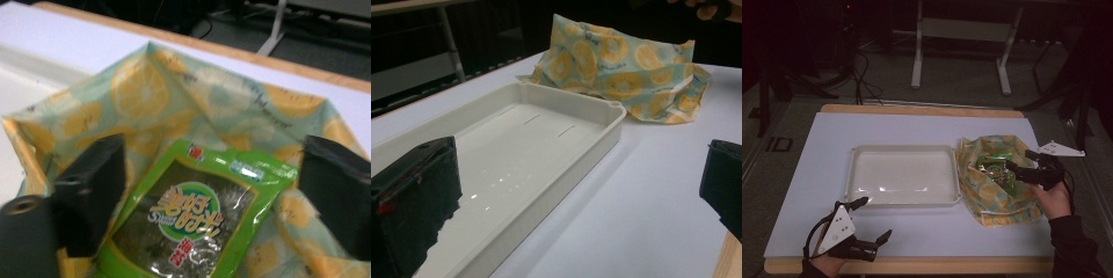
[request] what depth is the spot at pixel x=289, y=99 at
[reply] 7.2 inches
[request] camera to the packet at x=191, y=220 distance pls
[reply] 7.6 inches
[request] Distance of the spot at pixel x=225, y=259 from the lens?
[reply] 6.7 inches
